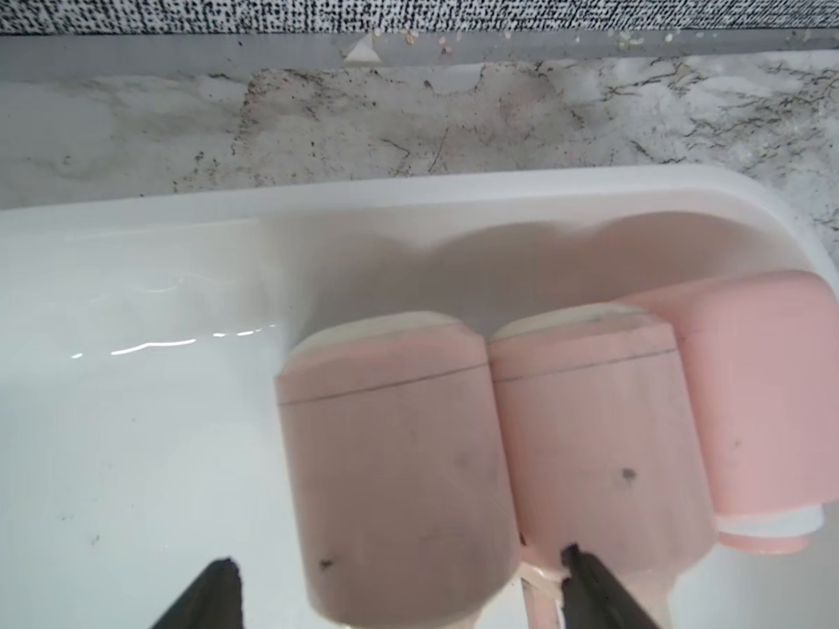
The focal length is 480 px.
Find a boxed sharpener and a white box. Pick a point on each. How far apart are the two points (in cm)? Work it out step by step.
Boxed sharpener: pixel (401, 482), depth ≈ 10.1 cm
White box: pixel (31, 216), depth ≈ 11.0 cm
Offset in the image plane ≈ 10.1 cm
Depth offset = 11.0 - 10.1 = 0.9 cm
Total distance = √(offset in the image plane² + depth offset²) = √(10.1² + 0.9²) = 10.1 cm
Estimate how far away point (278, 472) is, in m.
0.178
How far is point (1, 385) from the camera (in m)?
0.158
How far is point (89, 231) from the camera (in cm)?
11.4
